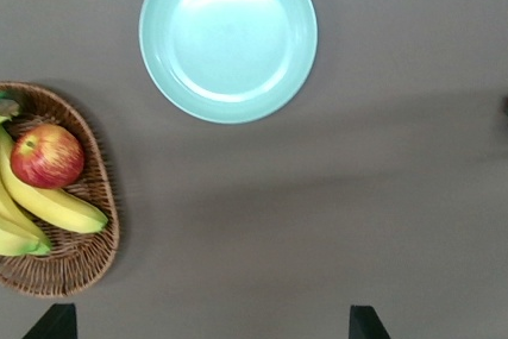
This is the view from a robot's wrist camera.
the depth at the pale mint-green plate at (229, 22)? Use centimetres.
Depth: 52.5 centimetres.

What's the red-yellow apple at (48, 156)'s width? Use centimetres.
The red-yellow apple at (48, 156): about 7.8 centimetres.

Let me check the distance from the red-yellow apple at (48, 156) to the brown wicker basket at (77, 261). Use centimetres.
Approximately 16.2 centimetres.

